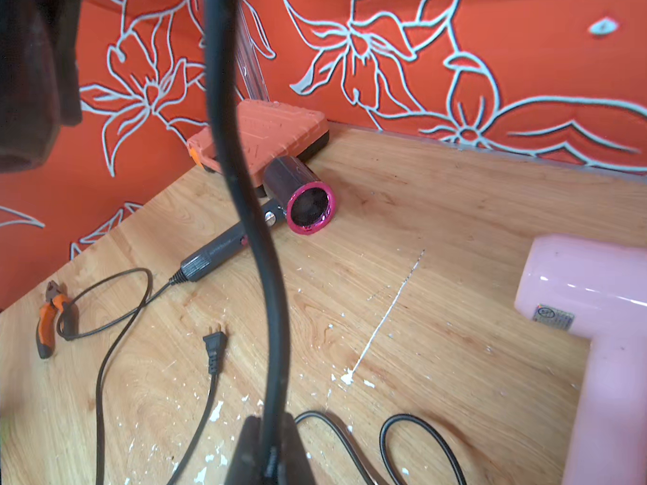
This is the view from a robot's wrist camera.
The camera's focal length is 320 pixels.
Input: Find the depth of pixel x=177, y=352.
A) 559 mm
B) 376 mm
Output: B)
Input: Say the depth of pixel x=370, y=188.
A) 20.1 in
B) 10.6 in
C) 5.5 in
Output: A)
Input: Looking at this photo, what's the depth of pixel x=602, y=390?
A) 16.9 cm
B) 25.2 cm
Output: B)
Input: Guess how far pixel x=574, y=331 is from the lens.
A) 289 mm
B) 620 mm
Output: A)
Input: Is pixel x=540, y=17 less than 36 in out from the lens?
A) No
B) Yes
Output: B)
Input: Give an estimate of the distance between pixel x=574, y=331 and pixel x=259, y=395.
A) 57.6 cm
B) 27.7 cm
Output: B)
